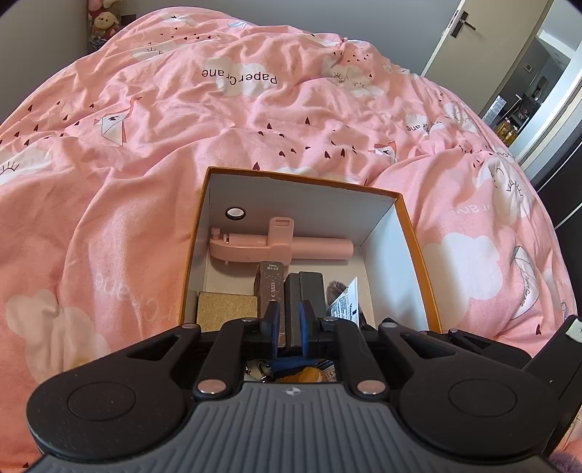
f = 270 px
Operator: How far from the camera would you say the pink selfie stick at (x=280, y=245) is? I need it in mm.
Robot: 304
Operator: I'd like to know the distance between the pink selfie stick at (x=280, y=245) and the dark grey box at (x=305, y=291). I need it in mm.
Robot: 79
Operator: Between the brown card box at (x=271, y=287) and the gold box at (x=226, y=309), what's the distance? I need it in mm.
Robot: 48
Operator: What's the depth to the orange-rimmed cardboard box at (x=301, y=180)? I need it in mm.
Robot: 266
